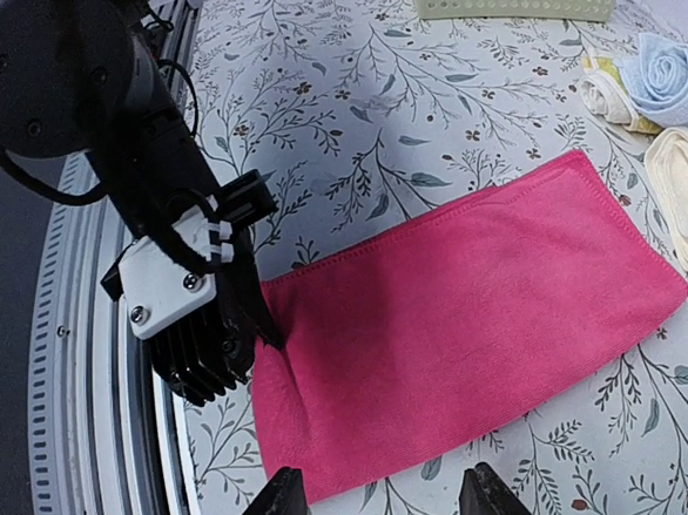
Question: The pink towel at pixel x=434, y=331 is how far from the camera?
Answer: about 24.7 cm

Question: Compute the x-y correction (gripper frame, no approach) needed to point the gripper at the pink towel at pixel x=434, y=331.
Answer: 3.5 cm right; 4.8 cm down

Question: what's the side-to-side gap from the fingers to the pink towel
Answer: 3.5 cm right

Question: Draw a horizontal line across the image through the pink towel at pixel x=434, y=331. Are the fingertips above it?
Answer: no

